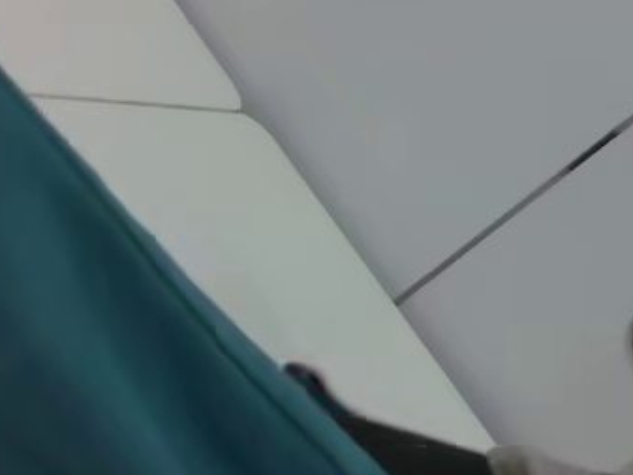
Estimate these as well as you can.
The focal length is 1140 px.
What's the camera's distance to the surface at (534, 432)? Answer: Maybe 0.863 m.
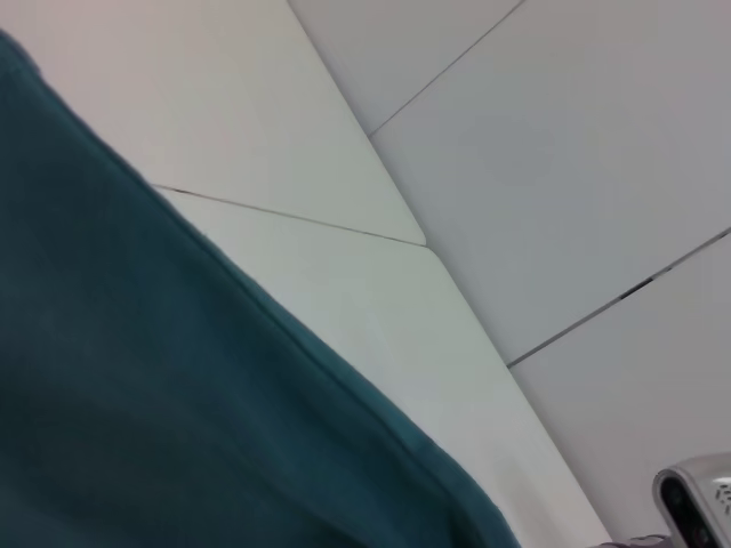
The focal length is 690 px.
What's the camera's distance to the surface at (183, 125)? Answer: Maybe 0.613 m.
